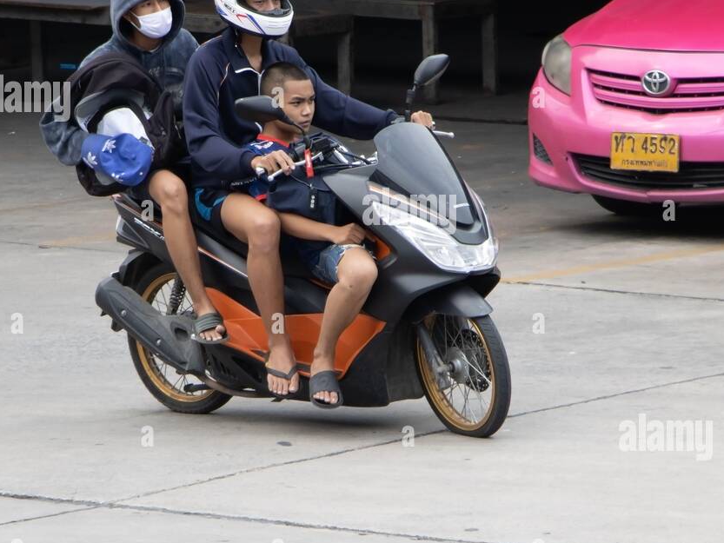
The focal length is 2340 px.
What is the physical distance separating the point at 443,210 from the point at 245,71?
90cm

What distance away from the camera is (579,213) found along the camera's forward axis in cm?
1253

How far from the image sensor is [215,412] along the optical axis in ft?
28.0

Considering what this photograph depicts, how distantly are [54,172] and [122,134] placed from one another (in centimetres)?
646

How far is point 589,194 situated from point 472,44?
25.2 feet

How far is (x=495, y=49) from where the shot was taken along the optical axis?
1714 cm

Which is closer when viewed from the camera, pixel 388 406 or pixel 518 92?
pixel 388 406

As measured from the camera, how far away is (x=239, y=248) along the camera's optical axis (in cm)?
802

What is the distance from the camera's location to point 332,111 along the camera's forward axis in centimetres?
813

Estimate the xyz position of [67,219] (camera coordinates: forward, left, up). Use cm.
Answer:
(1263, 159, 28)

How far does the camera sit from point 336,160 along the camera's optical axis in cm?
794

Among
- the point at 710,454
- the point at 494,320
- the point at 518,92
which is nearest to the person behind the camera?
the point at 710,454

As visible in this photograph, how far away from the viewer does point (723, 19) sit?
11.6m

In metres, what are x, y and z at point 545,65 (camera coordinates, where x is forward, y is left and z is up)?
(12.03, -0.94, 1.06)

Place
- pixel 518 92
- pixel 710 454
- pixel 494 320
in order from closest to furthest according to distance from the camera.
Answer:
pixel 710 454 < pixel 494 320 < pixel 518 92

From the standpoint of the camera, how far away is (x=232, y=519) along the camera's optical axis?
6695 mm

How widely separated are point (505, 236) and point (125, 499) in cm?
515

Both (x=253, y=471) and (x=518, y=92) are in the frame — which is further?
(x=518, y=92)

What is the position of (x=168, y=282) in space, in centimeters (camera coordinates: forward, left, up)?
(847, 70, -4)

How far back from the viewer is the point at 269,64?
316 inches

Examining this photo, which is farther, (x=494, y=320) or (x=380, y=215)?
(x=494, y=320)

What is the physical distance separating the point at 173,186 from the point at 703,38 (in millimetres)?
4231

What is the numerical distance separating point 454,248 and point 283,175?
0.65 metres
